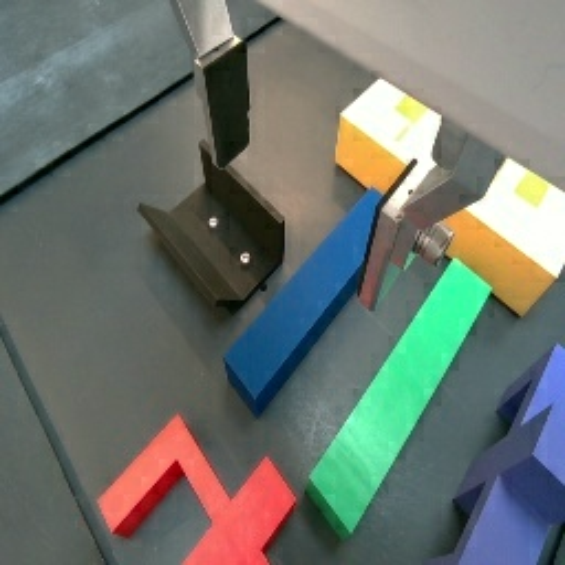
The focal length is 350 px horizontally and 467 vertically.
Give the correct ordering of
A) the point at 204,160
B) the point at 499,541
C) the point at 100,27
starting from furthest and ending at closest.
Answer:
1. the point at 100,27
2. the point at 204,160
3. the point at 499,541

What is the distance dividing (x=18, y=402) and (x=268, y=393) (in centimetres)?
20.5

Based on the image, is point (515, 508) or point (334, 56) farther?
point (334, 56)

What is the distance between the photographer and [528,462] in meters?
0.18

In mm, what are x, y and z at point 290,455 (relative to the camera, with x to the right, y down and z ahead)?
(11, 104, 274)

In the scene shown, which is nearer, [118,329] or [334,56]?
[118,329]

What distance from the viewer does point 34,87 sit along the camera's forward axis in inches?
15.72

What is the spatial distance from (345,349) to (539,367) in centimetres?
14.4

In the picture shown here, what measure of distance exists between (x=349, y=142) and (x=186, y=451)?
0.946ft

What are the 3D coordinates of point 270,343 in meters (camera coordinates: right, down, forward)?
(-0.005, 0.037, 0.275)

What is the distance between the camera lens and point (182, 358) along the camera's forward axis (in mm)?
310

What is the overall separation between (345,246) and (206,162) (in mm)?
165

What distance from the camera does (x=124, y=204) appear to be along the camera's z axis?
0.39 metres

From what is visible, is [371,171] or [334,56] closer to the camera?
[371,171]

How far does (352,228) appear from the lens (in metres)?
0.33

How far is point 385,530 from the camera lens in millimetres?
251

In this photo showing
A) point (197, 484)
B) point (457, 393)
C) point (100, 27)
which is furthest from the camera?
point (100, 27)

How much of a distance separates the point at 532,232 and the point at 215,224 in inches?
11.74

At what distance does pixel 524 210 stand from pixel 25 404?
45.4 cm

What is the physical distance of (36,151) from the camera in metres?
0.40

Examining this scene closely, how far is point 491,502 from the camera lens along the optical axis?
0.656 feet

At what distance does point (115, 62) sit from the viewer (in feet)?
1.45

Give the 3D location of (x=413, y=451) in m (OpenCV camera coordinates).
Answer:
(0.111, 0.102, 0.275)
